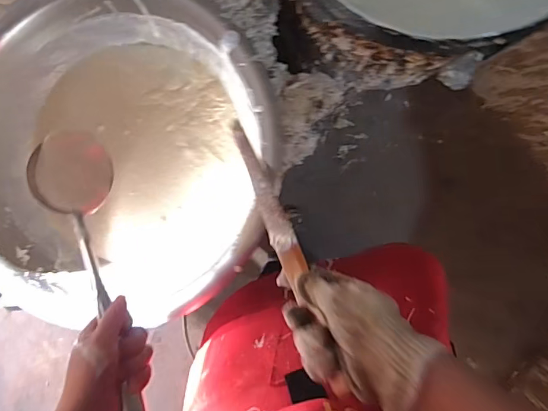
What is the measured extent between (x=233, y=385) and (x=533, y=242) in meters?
1.170

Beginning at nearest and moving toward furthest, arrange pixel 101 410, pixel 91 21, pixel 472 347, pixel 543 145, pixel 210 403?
pixel 101 410
pixel 210 403
pixel 91 21
pixel 543 145
pixel 472 347

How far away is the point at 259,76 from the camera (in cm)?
58.7

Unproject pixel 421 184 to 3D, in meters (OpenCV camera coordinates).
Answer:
(0.458, -0.067, 1.387)

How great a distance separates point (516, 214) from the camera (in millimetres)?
1328

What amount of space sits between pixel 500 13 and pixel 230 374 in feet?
1.645

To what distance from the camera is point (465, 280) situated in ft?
4.574

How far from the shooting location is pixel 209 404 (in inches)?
18.44

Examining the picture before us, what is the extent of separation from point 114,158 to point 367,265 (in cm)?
48.3

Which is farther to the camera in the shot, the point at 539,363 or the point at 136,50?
the point at 539,363

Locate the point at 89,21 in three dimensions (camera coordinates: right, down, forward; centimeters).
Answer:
(-30.0, -29.8, 67.8)

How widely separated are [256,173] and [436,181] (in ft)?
3.149

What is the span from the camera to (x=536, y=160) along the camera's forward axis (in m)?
1.295

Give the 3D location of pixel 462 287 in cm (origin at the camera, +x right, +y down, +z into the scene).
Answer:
(58.2, 25.2, 140.1)

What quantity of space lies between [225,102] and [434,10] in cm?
36.9

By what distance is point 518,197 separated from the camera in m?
1.322

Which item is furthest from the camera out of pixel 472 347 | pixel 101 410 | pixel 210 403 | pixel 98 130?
pixel 472 347

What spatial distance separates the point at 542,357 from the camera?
134.3 centimetres

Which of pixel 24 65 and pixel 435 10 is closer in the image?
pixel 435 10

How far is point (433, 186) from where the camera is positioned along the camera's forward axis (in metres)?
1.381

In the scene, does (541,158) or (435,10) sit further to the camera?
(541,158)

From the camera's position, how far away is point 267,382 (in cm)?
45.9

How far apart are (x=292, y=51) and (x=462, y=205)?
746 mm
